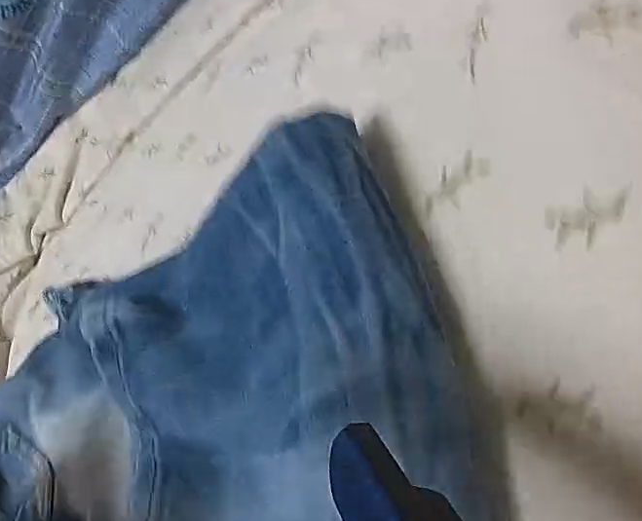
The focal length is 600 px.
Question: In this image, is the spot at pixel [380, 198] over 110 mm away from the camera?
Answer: Yes

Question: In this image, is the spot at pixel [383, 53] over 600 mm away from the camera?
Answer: No

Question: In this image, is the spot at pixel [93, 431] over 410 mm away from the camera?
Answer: No

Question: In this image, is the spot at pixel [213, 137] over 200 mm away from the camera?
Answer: Yes

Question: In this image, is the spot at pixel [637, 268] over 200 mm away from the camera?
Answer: No

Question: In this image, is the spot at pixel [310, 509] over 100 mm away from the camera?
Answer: Yes

